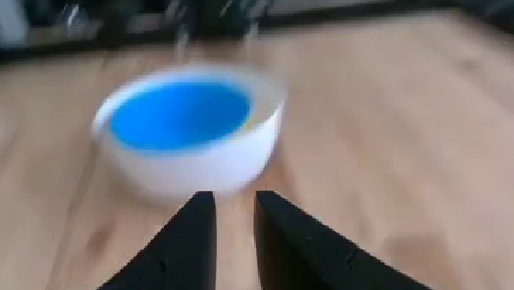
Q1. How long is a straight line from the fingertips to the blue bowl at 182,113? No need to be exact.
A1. 33 centimetres

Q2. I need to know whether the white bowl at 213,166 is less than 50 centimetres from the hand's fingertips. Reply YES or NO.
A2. YES

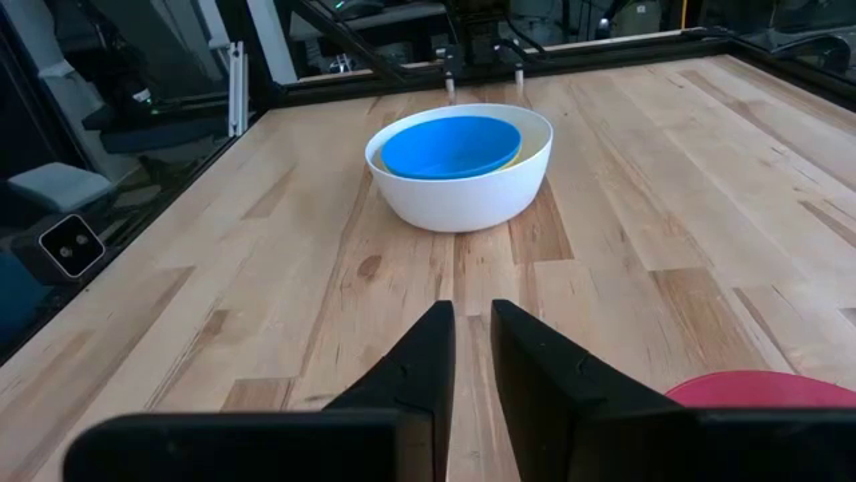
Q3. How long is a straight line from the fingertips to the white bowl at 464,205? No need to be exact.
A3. 22 centimetres

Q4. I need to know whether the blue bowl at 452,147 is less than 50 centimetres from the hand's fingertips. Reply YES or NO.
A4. YES

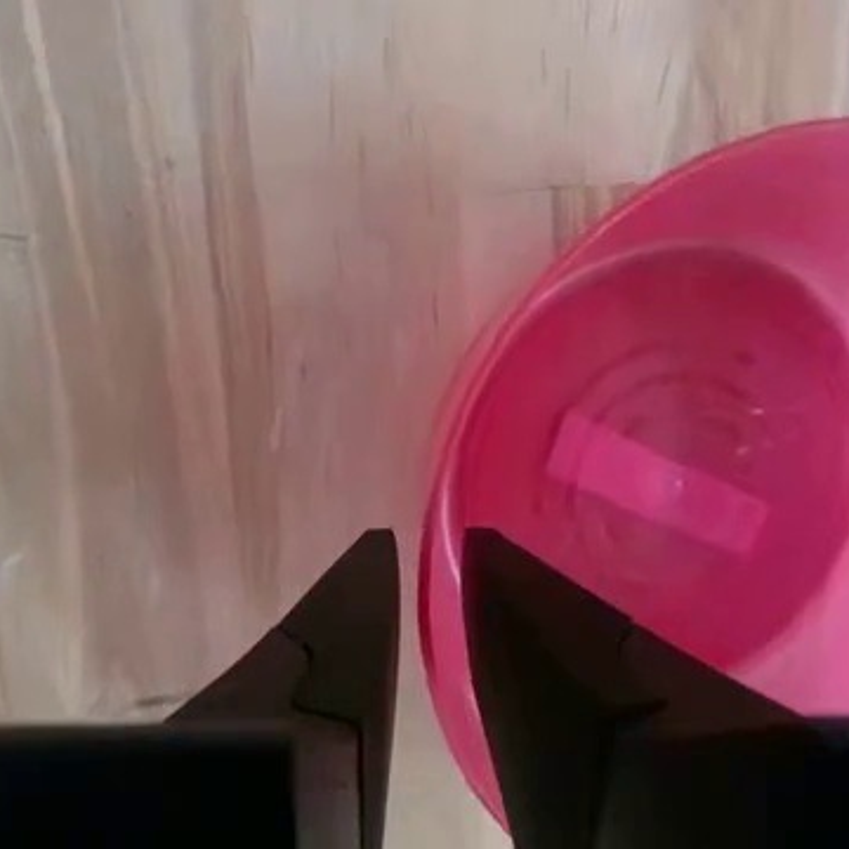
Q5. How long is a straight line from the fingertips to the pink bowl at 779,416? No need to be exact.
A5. 8 centimetres

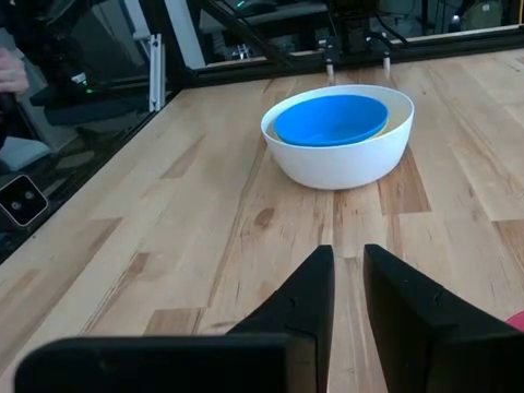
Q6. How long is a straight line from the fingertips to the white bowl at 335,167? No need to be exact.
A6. 22 centimetres

